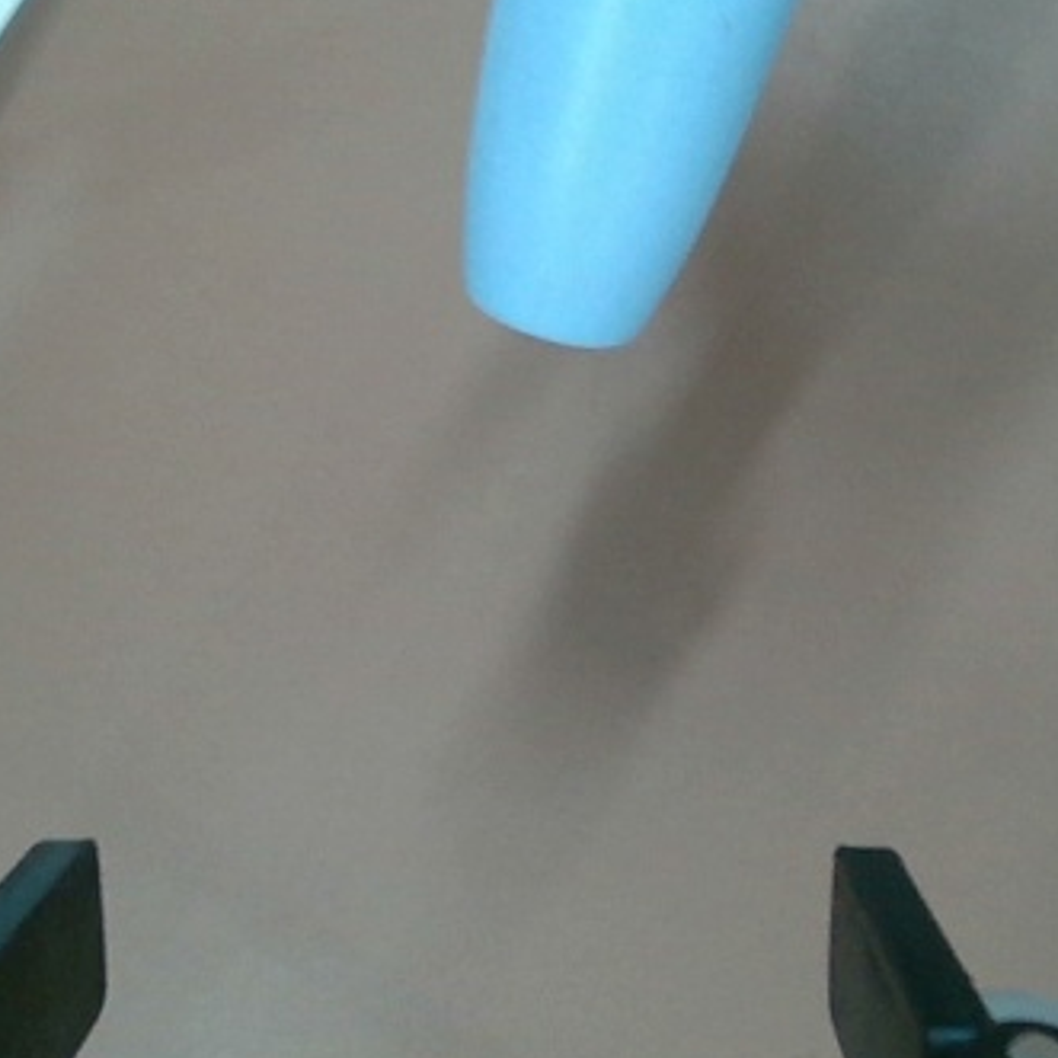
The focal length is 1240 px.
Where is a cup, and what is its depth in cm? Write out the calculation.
Pixel: (631, 52)
Opposite edges: (477, 104), (725, 177)
Span in pixels = sqrt((725 - 477)^2 + (177 - 104)^2) = 259 px
Physical span: about 7.2 cm
Depth = focal length * physical span / span in pixels = 1240 * 7.2 / 259 = 34.5 cm
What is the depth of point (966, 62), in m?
0.657
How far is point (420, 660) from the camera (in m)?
0.645
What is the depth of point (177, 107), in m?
0.704
